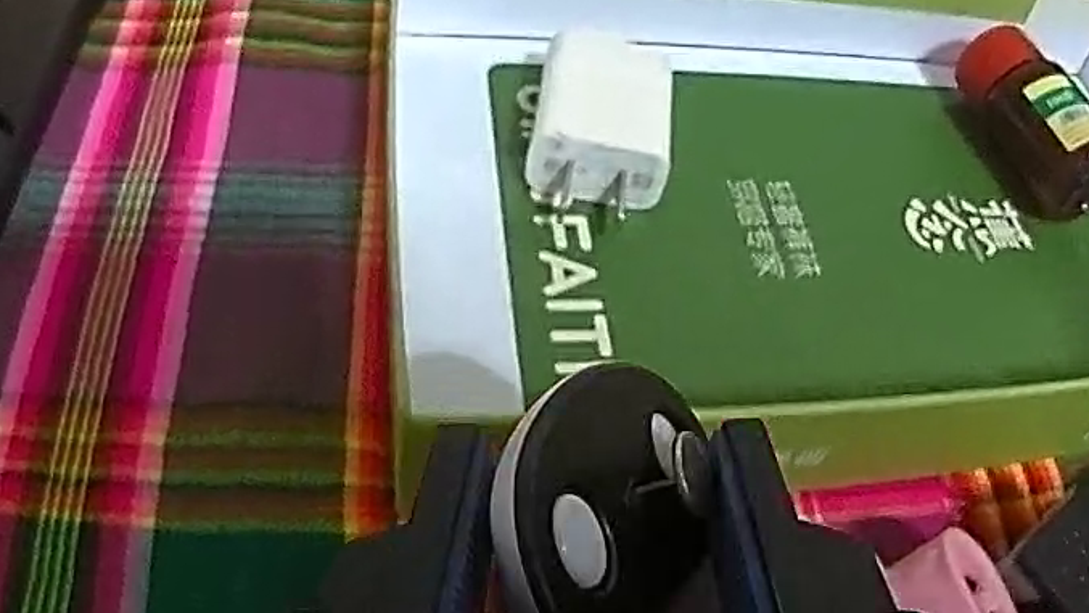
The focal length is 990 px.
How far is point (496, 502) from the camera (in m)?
0.103
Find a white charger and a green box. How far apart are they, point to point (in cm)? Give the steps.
White charger: pixel (605, 94), depth ≈ 23.7 cm
Green box: pixel (472, 5), depth ≈ 26.6 cm
Difference in the image plane ≈ 4.5 cm
Depth difference = 26.6 - 23.7 = 2.9 cm
Distance = √(difference in the image plane² + depth difference²) = √(4.5² + 2.9²) = 5.4 cm
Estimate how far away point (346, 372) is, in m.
0.196
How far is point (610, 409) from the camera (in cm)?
11.5
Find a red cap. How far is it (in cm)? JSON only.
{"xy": [998, 50], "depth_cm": 27.0}
